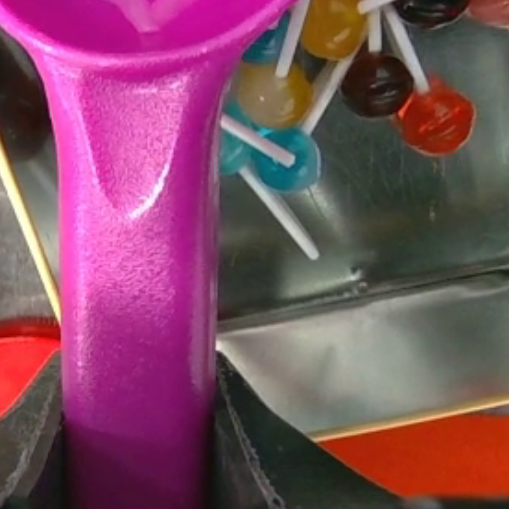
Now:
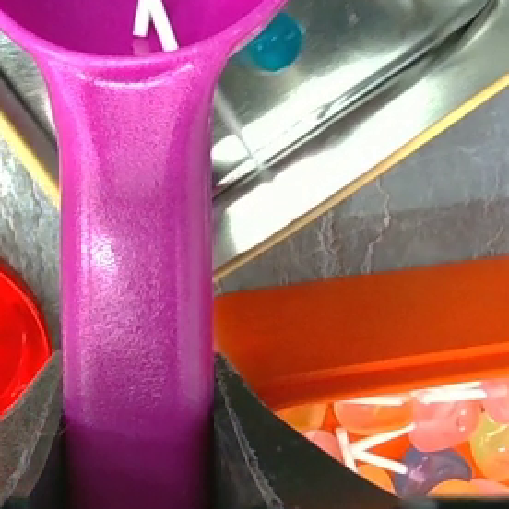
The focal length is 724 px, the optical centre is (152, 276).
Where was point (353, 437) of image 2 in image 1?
out of view
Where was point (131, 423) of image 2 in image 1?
moved
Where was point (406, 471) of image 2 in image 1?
out of view
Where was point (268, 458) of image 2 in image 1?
on the gripper
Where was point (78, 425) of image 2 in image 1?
on the gripper
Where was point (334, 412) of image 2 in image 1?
out of view
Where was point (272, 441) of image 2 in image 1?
on the gripper
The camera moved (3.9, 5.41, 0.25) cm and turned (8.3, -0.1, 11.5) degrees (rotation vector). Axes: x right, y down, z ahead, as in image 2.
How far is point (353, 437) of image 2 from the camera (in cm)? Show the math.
In image 1: out of view, so can't triangulate
Depth: about 21.0 cm
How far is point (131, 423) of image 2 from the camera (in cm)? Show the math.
In image 1: it moved, so can't triangulate
Depth: about 10.8 cm
